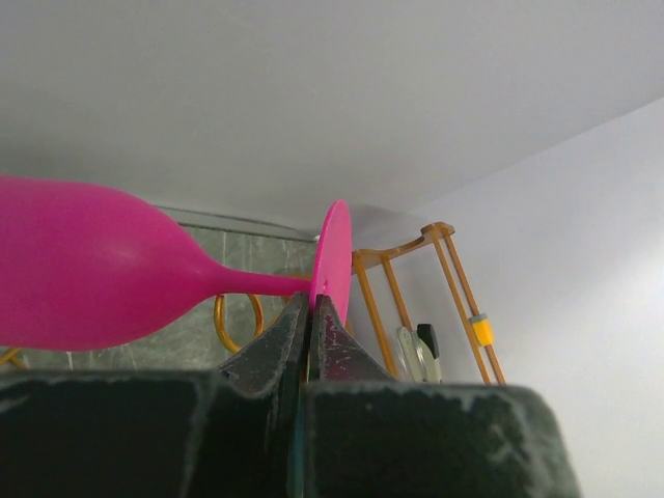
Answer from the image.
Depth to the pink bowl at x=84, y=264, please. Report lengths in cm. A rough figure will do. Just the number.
13
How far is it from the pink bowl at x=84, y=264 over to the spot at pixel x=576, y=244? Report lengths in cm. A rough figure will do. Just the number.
83
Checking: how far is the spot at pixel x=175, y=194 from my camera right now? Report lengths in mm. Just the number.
589
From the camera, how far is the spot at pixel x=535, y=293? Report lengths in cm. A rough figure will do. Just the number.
79
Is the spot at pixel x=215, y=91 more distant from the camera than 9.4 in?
yes
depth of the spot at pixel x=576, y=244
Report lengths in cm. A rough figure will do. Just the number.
76
